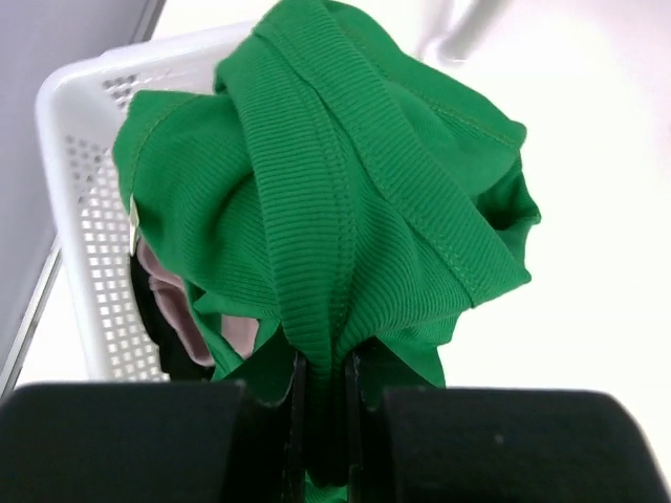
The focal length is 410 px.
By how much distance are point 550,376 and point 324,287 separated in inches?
16.67

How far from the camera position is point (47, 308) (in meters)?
0.418

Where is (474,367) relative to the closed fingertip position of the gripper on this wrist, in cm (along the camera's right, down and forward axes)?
(14.8, 10.0, 28.4)

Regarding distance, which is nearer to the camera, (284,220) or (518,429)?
(518,429)

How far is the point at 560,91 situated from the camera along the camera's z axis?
0.452 metres

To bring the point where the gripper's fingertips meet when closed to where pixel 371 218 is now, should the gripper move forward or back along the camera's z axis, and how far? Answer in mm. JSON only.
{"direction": "back", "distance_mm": 33}

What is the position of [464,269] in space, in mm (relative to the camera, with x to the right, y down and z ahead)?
(37, 4, 119)

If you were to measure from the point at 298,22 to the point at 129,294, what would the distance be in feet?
1.016

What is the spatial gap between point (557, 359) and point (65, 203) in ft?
1.611

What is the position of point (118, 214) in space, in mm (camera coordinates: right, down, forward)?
(-201, -38, 373)

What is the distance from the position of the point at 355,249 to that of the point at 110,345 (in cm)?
29.7

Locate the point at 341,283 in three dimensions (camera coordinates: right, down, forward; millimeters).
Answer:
(1, 7, 106)

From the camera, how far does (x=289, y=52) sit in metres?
0.128

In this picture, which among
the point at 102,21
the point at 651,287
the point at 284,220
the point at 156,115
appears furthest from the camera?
the point at 651,287

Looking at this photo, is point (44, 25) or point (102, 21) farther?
point (102, 21)

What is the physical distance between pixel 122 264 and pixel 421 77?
31.6 centimetres

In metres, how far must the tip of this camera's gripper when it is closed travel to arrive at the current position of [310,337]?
0.048

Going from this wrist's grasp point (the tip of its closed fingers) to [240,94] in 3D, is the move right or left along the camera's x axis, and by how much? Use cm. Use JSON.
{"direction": "left", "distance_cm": 2.8}

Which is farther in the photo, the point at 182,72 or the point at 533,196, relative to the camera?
the point at 533,196

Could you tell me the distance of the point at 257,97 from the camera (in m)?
0.123

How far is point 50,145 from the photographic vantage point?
31.9cm

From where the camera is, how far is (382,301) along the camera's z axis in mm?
108

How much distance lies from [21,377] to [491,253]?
48.9 cm

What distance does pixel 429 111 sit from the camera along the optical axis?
14.6 centimetres

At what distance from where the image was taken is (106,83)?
1.109 ft

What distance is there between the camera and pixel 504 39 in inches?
17.82

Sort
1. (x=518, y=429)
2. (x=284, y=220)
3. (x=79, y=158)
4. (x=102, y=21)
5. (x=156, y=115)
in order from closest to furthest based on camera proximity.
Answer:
1. (x=518, y=429)
2. (x=284, y=220)
3. (x=156, y=115)
4. (x=79, y=158)
5. (x=102, y=21)
